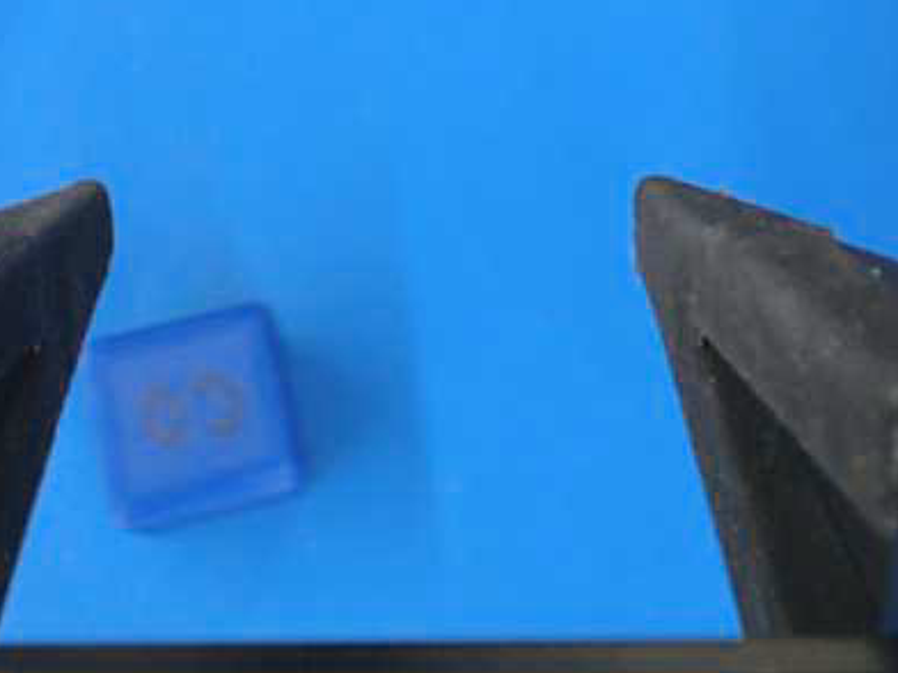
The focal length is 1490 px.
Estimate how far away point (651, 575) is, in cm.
33.9
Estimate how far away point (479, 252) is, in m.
0.358
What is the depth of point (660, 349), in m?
0.354
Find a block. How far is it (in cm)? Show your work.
Location: (198, 410)
Edges: (173, 322), (218, 513)
Size in the image = √((218 − 173)² + (513 − 322)²) = 196 px
Actual size ≈ 4.0 cm
Depth = focal length × actual size ÷ size in the image = 1490 × 4.0 ÷ 196 = 30.4 cm
